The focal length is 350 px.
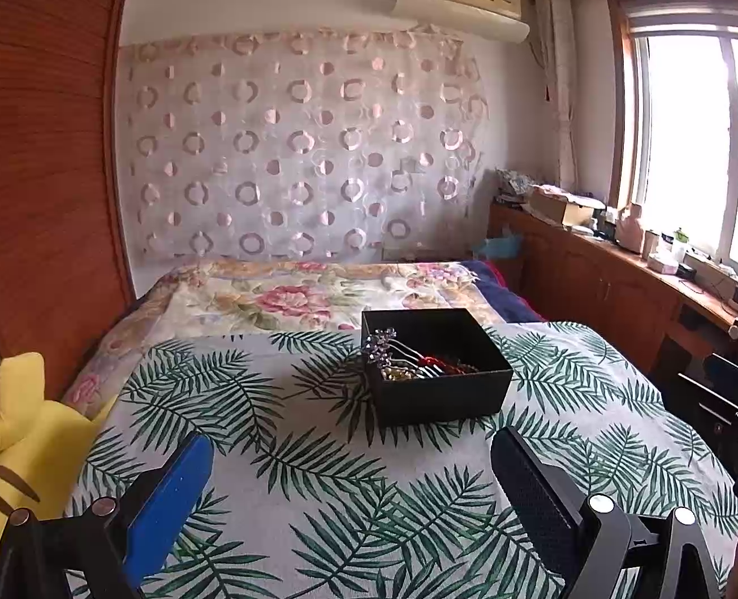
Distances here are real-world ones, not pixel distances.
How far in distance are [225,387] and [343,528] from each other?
0.20 metres

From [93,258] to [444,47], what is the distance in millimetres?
2197

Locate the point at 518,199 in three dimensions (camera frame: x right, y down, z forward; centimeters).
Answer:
(95.9, -65.5, 202.9)

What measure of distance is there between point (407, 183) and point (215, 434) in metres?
2.05

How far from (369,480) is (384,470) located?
16 millimetres

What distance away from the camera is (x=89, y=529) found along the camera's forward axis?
0.04m

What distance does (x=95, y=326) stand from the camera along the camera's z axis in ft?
2.86

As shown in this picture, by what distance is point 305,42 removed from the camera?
1.63 metres

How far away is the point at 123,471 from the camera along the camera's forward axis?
0.22 metres

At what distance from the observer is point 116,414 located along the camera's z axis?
0.28 m

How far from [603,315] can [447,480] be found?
1.48m

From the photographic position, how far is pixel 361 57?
1723 millimetres

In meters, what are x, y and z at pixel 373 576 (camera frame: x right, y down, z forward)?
(0.005, 0.176, 0.172)

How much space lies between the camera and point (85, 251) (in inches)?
32.57

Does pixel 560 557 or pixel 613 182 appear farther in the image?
pixel 613 182

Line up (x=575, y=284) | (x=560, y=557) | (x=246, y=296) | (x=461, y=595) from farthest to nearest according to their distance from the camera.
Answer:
(x=575, y=284) → (x=246, y=296) → (x=461, y=595) → (x=560, y=557)

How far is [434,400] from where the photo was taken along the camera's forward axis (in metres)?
0.29

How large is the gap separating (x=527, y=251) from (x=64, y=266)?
2154 mm

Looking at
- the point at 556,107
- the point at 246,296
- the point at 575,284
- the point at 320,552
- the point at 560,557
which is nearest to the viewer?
the point at 560,557

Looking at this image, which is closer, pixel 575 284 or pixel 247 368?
pixel 247 368

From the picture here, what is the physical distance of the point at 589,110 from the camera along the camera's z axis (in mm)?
1621

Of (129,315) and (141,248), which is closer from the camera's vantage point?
(129,315)

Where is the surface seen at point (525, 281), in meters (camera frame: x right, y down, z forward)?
(0.926, -0.124, 1.915)
